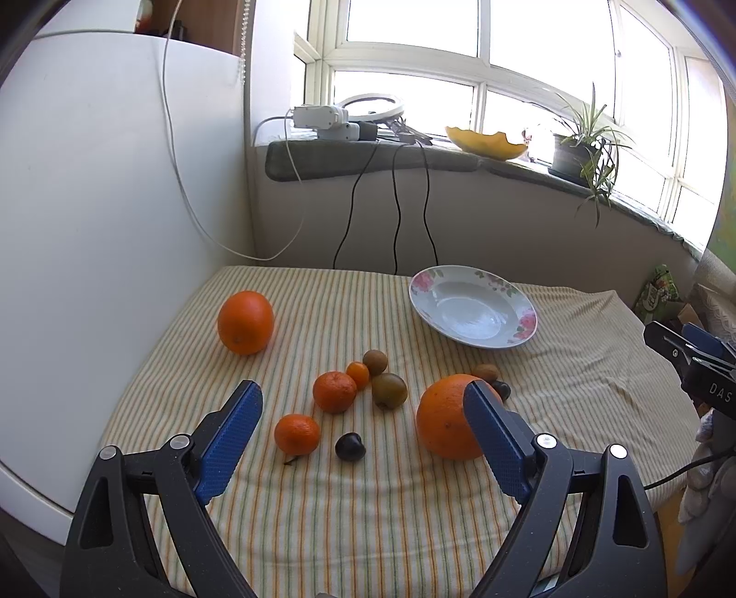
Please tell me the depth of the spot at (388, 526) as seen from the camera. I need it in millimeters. Approximately 162 millimeters.
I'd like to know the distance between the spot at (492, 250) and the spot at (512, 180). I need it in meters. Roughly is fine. Around 0.17 meters, point to point.
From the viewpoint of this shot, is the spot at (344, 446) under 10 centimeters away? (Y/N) N
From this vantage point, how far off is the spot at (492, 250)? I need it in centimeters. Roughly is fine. That's 58 centimeters.
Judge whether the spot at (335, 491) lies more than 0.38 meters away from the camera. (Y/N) N
